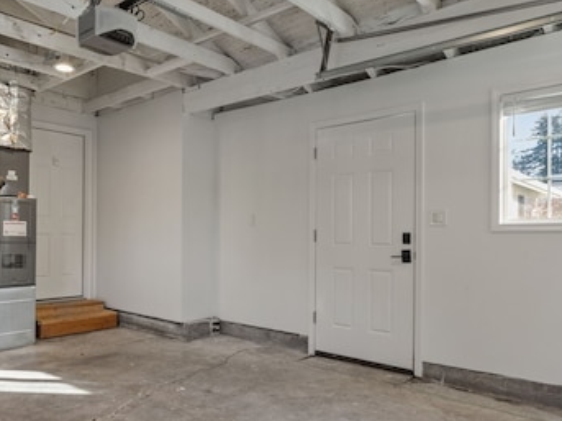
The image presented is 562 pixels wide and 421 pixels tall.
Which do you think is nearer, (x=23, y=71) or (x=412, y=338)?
(x=412, y=338)

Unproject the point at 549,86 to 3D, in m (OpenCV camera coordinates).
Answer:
(1.76, -0.82, 3.43)

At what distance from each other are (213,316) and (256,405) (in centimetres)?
221

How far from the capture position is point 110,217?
578 cm

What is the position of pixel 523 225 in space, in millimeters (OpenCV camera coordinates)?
(1659, 111, 3517)

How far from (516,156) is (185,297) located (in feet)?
10.8

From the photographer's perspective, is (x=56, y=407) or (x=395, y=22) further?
(x=395, y=22)

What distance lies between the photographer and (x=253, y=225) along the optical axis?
16.7 ft

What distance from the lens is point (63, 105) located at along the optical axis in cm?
562

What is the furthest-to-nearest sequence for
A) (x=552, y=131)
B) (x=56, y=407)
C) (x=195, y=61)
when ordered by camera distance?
(x=195, y=61), (x=552, y=131), (x=56, y=407)

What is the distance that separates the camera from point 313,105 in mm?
4664

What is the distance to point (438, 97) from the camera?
3.90 meters

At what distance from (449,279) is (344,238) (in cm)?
97

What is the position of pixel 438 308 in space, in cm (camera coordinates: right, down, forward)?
(120, 77, 384)

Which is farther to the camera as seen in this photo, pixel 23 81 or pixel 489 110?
pixel 23 81

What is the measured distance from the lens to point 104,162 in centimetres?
590

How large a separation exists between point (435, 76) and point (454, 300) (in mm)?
1735

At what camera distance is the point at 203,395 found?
10.8ft

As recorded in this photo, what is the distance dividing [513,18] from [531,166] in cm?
100

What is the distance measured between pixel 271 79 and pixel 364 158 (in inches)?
43.1

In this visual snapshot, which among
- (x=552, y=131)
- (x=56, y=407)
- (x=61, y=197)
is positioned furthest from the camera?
(x=61, y=197)

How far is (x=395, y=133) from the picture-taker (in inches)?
163

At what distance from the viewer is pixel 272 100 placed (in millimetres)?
4967
